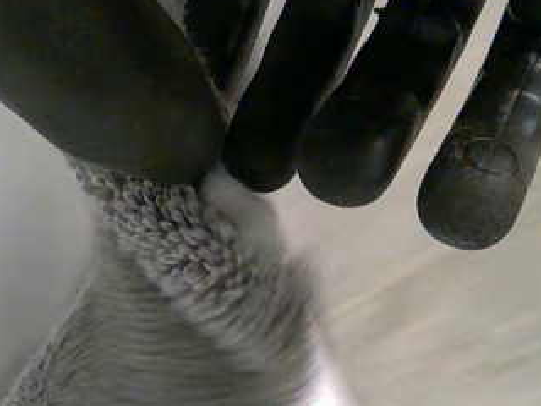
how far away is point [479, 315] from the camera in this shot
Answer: The camera is separated from point [479, 315] by 63.8 centimetres.
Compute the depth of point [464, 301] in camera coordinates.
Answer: The photo places point [464, 301] at a depth of 64.8 centimetres.
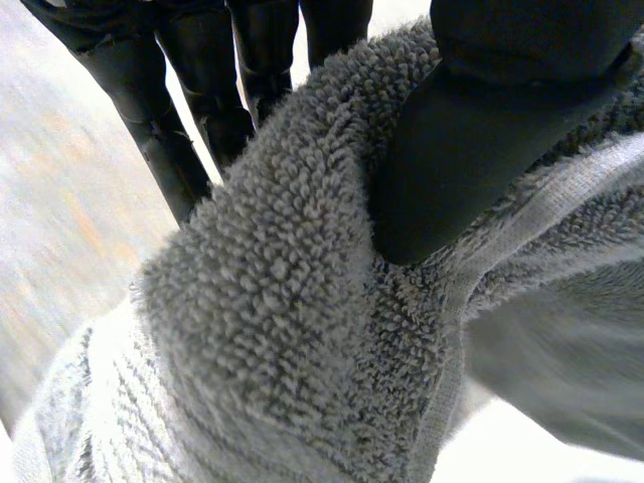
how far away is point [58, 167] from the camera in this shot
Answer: The camera is separated from point [58, 167] by 65.3 centimetres.
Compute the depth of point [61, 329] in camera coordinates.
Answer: The photo places point [61, 329] at a depth of 59.8 centimetres.
